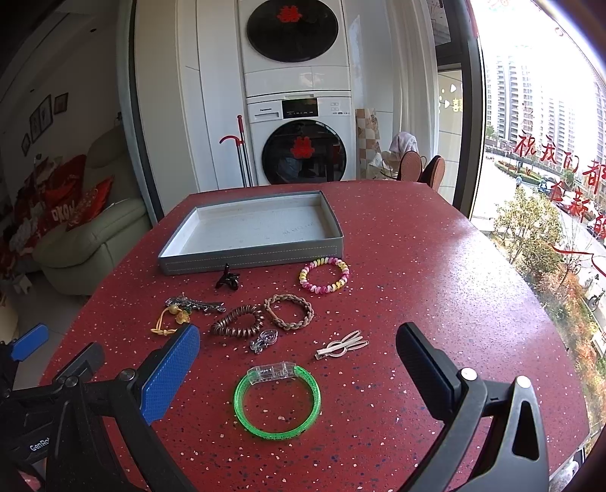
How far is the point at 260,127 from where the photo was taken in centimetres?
118.0

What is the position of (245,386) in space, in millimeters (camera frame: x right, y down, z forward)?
(-47, 118, 189)

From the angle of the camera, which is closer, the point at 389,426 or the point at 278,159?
the point at 389,426

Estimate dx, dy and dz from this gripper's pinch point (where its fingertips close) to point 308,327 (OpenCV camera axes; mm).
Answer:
(12, 40, 121)

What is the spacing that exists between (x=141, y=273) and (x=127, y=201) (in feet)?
3.350

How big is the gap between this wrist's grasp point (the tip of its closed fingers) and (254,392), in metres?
0.114

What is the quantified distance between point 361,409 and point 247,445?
0.335 feet

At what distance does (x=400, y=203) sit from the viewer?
1.678 feet

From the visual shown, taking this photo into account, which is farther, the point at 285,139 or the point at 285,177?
the point at 285,177

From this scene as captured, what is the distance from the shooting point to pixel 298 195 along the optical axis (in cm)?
50.5

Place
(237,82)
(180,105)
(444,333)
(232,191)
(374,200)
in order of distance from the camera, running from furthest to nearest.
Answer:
(237,82) → (180,105) → (232,191) → (374,200) → (444,333)

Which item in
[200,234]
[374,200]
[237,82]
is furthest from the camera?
[237,82]

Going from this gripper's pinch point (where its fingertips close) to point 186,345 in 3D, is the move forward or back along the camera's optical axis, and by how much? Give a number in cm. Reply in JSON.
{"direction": "back", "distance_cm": 3.5}

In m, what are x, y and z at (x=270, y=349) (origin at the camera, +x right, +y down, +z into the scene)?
(-0.027, 0.095, 0.230)

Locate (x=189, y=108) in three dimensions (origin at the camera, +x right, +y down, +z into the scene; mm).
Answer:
(-546, -764, 912)

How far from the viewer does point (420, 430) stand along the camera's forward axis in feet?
0.450

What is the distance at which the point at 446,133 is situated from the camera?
1105mm

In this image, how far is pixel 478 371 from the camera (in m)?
0.166

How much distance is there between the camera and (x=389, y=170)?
1.044 meters

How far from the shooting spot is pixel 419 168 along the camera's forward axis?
86.3cm

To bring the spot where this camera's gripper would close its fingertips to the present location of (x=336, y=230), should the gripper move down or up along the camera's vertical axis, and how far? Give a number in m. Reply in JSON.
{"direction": "up", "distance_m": 0.082}

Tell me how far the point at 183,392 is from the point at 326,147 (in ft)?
4.412

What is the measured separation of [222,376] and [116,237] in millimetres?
1133

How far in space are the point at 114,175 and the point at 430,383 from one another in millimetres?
1834

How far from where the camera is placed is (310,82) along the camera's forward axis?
1.017 m

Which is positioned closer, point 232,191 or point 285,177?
point 232,191

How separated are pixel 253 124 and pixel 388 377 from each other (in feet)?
4.467
